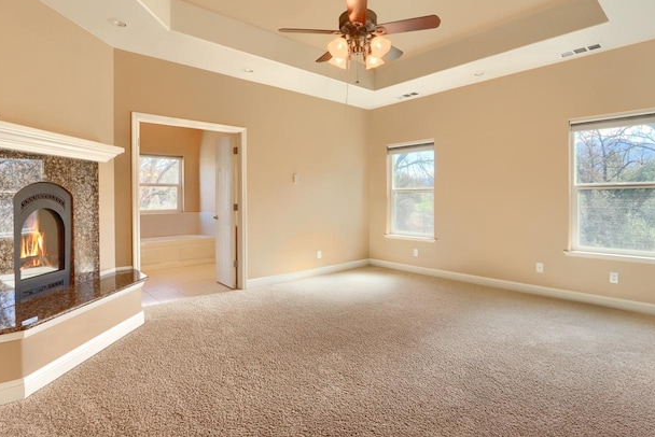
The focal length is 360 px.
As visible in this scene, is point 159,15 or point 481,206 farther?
point 481,206

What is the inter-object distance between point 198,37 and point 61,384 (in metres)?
3.11

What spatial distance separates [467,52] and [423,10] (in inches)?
34.6

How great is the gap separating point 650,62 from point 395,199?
3458mm

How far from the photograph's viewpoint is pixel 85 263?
323cm

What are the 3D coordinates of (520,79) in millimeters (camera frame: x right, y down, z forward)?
(2394, -1725, 4468)

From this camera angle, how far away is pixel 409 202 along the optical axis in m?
5.87

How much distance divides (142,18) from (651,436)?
4.48 metres

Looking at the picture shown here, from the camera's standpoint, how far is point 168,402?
2.14 m

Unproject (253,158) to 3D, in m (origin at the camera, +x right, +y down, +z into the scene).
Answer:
(-0.98, -0.79, 4.83)

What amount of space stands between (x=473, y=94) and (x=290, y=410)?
15.0 ft

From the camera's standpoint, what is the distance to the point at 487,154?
4835 mm

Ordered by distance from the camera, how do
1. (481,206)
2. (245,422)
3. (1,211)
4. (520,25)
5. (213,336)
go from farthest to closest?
(481,206)
(520,25)
(213,336)
(1,211)
(245,422)

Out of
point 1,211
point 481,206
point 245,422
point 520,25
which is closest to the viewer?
point 245,422

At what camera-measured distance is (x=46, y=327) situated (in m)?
2.35

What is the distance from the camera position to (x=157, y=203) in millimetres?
7465

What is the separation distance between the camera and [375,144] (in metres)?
6.23

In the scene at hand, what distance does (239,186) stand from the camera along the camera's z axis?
4752 mm

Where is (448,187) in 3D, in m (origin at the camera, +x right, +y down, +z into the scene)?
(1.77, -0.45, 5.27)

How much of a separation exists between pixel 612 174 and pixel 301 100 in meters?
3.97

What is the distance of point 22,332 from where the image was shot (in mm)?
2144

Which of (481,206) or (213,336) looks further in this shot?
(481,206)

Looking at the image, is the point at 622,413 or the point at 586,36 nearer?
the point at 622,413
